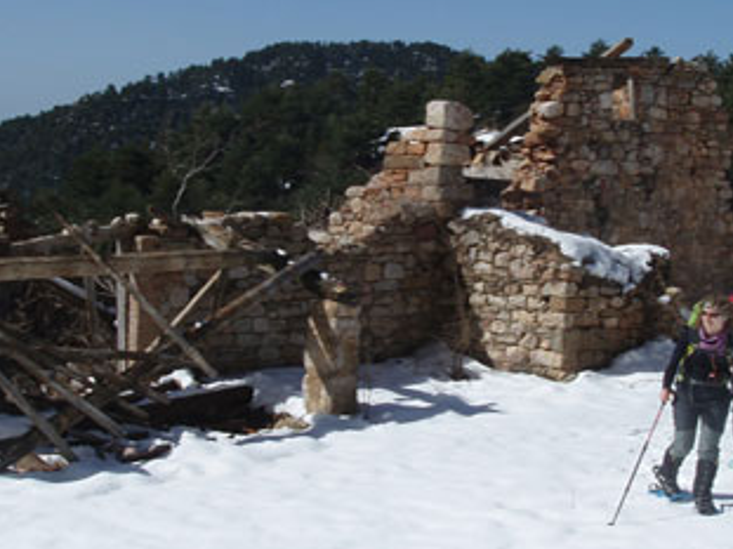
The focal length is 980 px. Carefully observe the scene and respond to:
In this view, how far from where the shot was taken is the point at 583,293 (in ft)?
35.2

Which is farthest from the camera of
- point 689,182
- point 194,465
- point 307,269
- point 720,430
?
point 689,182

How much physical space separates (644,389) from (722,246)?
5022 millimetres

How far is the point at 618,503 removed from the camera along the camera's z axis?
21.5 ft

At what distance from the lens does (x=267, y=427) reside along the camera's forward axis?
9143 mm

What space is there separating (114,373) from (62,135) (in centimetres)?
3713

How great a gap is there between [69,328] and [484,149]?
6.29 metres

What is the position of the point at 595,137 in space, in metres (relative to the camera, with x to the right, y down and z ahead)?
(3.07, -1.84, 12.98)

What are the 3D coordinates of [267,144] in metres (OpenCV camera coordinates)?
(-3.71, -4.93, 37.80)

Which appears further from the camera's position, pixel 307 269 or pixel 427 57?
pixel 427 57

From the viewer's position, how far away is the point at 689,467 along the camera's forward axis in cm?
744

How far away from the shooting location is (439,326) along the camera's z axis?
12140 mm

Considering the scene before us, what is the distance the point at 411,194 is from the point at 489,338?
217cm

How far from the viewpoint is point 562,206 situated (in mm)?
12787

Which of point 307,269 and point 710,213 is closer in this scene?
point 307,269

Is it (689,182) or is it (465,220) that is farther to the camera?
(689,182)

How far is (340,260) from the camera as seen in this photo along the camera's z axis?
11417 mm

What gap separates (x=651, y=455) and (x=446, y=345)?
14.2 feet

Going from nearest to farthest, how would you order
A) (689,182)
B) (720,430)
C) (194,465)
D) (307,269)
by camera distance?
(720,430)
(194,465)
(307,269)
(689,182)

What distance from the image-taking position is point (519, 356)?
439 inches

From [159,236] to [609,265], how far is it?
4.91 metres

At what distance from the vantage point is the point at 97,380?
880cm

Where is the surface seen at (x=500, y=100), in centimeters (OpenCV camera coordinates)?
(523, -678, 3780)
